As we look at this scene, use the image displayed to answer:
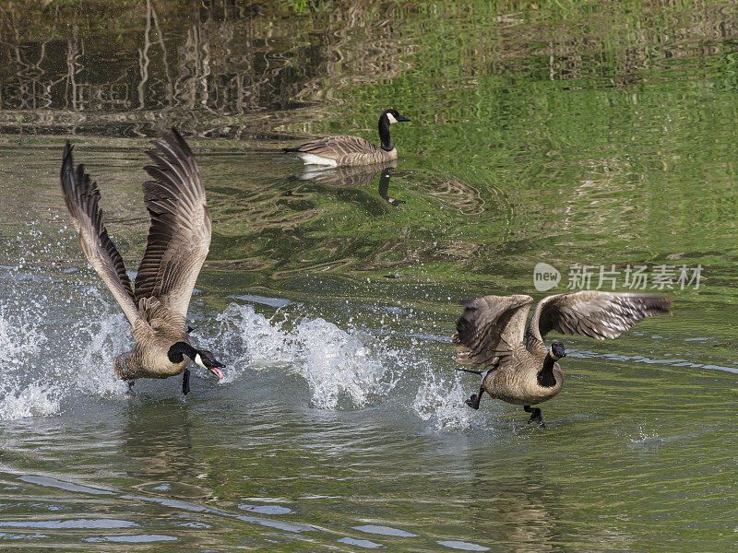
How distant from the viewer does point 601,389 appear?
14281 millimetres

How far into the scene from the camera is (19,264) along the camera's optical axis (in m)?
19.7

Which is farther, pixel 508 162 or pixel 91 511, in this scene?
pixel 508 162

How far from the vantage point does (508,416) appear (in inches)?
563

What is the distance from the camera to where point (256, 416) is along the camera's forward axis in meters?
14.1

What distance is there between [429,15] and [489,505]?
91.1 feet

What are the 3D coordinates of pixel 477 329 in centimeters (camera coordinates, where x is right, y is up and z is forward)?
(71, -35, 1332)

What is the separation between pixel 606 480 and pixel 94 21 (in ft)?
92.4

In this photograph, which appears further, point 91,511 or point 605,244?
point 605,244

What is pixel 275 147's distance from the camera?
26922mm

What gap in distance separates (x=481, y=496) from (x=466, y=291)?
20.8 feet

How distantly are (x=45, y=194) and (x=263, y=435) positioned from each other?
11041 millimetres

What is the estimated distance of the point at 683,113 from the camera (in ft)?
89.4

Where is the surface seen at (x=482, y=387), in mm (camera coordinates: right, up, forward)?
(789, -770, 14000)

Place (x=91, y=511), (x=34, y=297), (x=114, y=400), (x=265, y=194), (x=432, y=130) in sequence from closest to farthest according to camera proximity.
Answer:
(x=91, y=511) < (x=114, y=400) < (x=34, y=297) < (x=265, y=194) < (x=432, y=130)

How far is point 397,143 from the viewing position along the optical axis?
28.3m

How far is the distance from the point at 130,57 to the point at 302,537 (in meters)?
25.5

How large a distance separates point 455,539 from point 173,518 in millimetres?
1525

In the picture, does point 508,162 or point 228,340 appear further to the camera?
point 508,162

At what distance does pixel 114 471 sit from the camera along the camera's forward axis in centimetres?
1214

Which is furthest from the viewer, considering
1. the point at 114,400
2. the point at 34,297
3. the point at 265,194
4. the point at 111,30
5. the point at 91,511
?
the point at 111,30

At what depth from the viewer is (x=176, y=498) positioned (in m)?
11.3

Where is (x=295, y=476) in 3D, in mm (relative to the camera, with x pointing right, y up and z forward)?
(-430, -1171, 11844)
